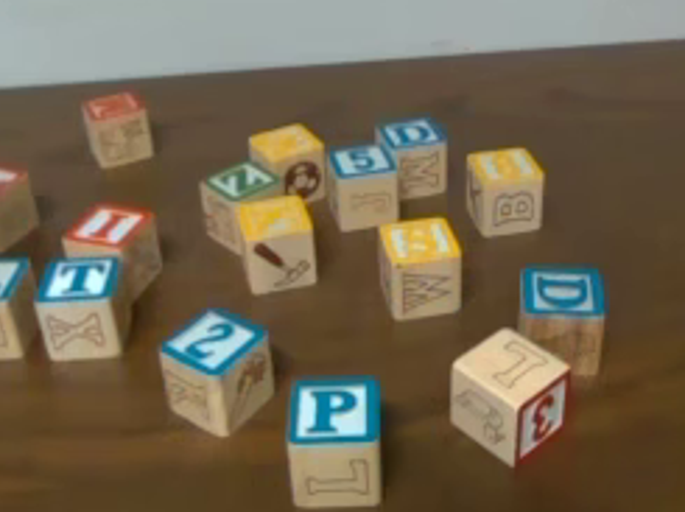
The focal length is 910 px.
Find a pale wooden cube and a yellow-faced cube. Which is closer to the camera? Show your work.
Pale wooden cube: pixel (334, 409), depth ≈ 30.0 cm
Yellow-faced cube: pixel (420, 244), depth ≈ 38.2 cm
Compare the depths: 30.0 < 38.2
Closer: pale wooden cube
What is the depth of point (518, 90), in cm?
57.7
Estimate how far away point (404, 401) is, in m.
0.345
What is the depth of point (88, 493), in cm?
31.2
